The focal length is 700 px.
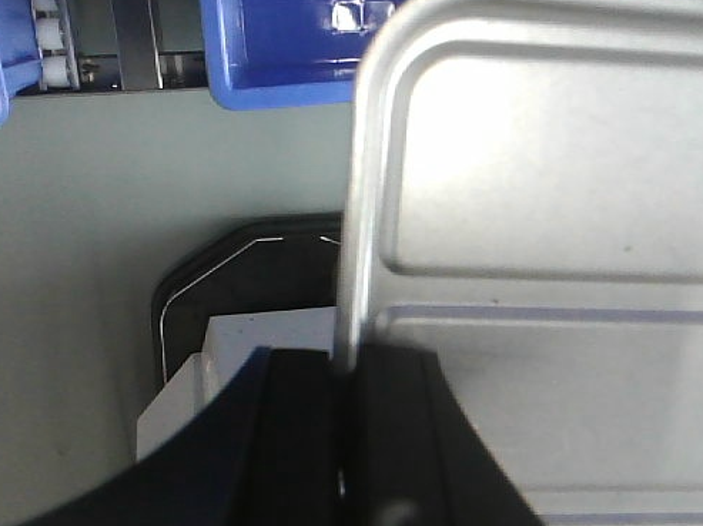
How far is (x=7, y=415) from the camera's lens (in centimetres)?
99.8

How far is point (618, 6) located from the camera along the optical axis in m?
0.113

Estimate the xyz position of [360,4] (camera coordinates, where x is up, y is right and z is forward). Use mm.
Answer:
(280, 9, 760)

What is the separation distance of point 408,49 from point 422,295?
4.1 centimetres

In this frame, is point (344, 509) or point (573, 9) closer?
point (344, 509)

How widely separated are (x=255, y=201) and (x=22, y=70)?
1.321 feet

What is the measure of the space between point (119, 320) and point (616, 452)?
94.2cm

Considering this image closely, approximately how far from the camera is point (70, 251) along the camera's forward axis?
0.947 m

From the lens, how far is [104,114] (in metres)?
0.935

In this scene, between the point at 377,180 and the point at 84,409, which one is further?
the point at 84,409

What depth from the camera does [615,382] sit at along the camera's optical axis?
13.4cm

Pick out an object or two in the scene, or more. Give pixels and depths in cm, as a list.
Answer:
- grey floor (33, 294): 95.7 cm

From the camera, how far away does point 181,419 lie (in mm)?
814

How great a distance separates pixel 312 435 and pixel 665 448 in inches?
3.23

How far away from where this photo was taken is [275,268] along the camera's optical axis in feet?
3.166

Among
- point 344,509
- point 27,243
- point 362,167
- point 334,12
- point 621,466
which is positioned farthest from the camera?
point 27,243

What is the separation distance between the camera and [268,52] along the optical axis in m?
0.744

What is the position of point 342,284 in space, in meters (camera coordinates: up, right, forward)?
(-0.004, -0.001, 0.121)
